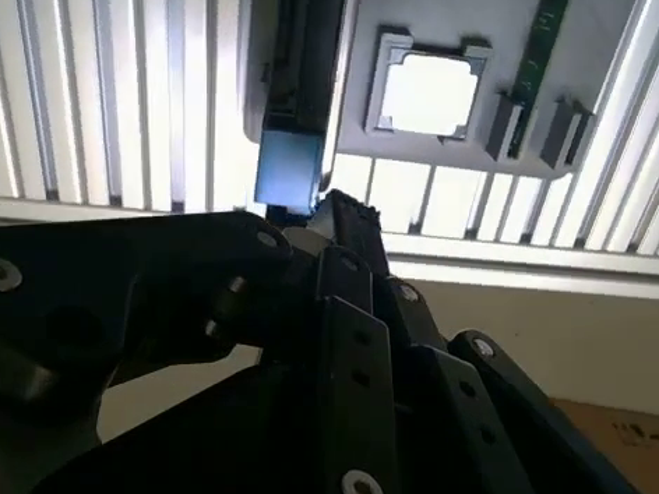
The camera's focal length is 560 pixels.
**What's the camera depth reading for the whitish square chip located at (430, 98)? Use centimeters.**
30.6

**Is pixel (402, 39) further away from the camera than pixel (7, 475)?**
yes

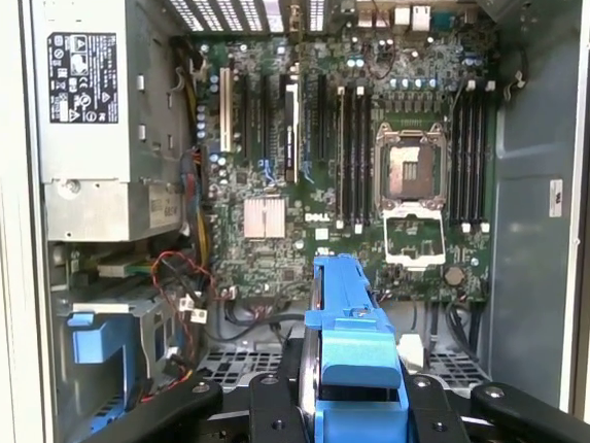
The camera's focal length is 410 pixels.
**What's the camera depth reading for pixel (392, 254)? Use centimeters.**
44.8

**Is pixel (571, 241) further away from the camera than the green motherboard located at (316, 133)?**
no

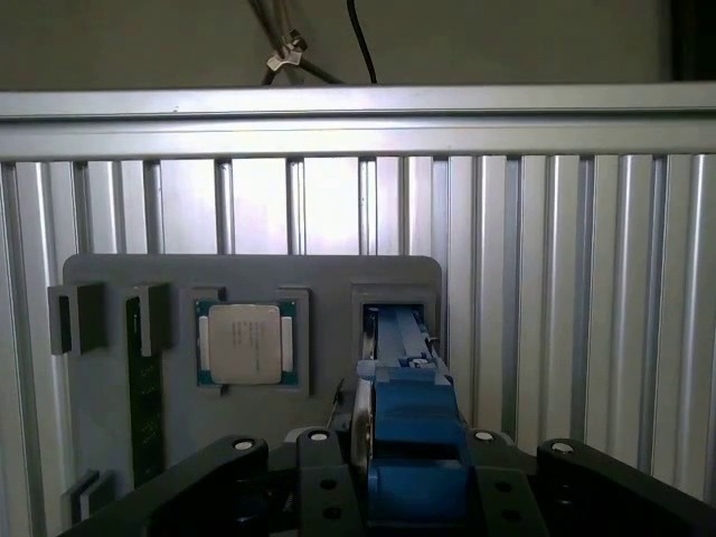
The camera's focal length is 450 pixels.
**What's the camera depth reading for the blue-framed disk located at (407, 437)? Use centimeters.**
10.7

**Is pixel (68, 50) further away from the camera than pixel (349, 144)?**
yes

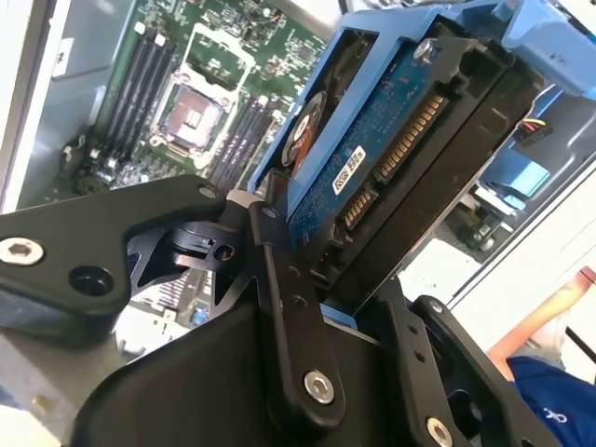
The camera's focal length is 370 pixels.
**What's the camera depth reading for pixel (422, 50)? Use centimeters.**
10.0

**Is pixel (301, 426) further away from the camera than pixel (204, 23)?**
no

